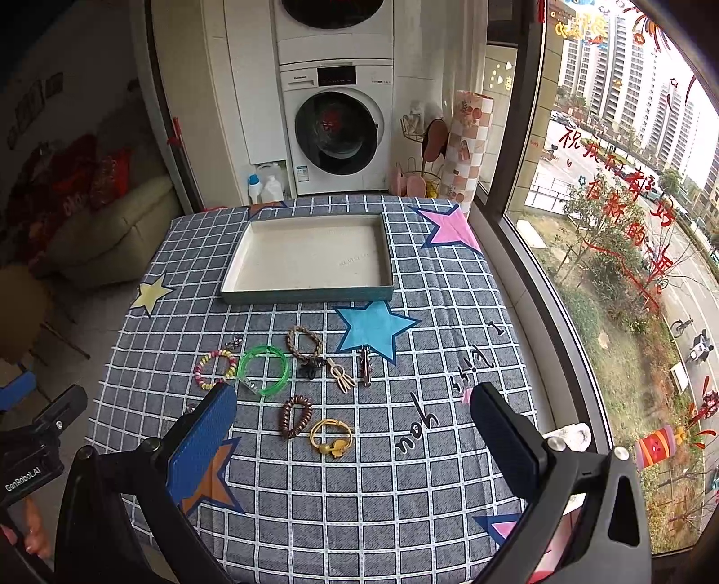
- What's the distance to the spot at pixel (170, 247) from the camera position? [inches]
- 22.4 inches
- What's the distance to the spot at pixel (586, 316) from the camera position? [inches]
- 30.9 inches
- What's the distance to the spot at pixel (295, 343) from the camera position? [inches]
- 15.9 inches
